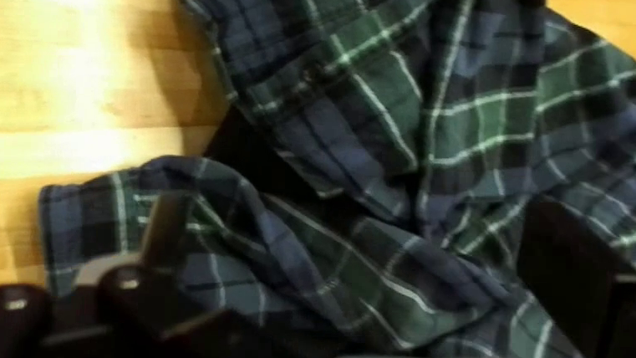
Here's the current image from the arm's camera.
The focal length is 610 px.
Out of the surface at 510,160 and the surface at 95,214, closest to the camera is the surface at 95,214.
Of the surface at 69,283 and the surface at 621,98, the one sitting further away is the surface at 621,98.
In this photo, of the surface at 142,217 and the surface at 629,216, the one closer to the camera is the surface at 142,217.
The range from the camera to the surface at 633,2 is 677 millimetres.
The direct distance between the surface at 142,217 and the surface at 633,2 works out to 586 millimetres.
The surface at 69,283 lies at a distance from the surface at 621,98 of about 457 millimetres.
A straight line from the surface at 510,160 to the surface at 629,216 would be 116 millimetres long.
